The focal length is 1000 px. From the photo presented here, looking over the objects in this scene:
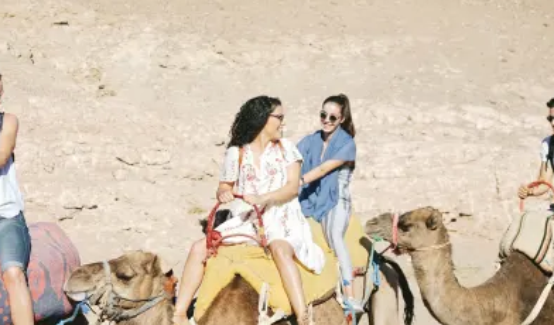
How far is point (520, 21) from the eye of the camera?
2461cm

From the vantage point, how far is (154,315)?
551 cm

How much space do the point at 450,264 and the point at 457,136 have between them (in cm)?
1044

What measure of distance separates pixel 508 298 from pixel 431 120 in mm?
10609

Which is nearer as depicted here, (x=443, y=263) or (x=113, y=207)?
(x=443, y=263)

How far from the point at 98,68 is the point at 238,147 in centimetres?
1305

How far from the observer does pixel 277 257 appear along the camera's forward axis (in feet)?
20.2

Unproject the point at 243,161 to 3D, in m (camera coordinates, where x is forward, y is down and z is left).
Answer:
(6.36, 0.00, 0.21)

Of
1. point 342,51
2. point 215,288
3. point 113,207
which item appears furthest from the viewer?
point 342,51

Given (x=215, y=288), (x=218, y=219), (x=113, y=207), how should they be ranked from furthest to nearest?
(x=113, y=207) → (x=218, y=219) → (x=215, y=288)

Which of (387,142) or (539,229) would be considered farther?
(387,142)

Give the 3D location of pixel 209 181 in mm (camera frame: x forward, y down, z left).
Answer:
(16072, 307, 1080)

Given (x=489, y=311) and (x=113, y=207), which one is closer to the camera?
(x=489, y=311)

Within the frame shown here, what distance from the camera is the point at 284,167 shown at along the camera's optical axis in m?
6.33

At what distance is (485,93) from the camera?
19.7 metres

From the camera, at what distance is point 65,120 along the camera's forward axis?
16.4 meters

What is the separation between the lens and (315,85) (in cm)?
1962

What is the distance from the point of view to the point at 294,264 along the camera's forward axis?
6.19 meters

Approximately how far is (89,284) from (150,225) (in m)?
9.59

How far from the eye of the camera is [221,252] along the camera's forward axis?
6.19 metres

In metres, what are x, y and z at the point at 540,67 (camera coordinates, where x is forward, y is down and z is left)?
(21.37, -1.99, -5.50)

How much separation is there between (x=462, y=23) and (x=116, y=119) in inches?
398

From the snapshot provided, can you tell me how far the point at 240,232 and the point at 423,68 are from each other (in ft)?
49.0
